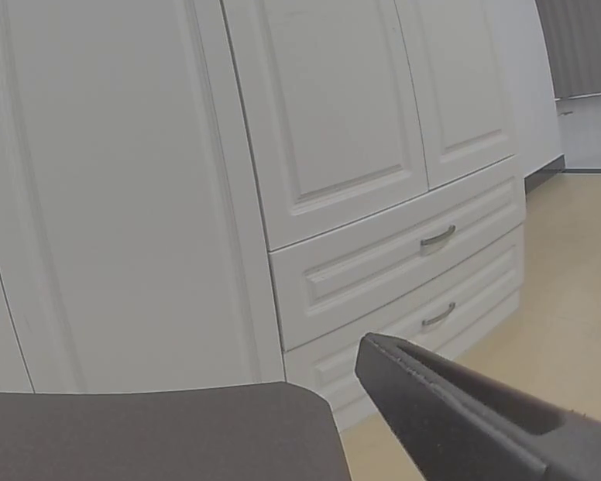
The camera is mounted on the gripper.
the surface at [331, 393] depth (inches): 32
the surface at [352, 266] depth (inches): 30
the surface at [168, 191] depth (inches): 22
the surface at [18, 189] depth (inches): 17
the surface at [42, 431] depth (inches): 11
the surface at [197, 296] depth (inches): 24
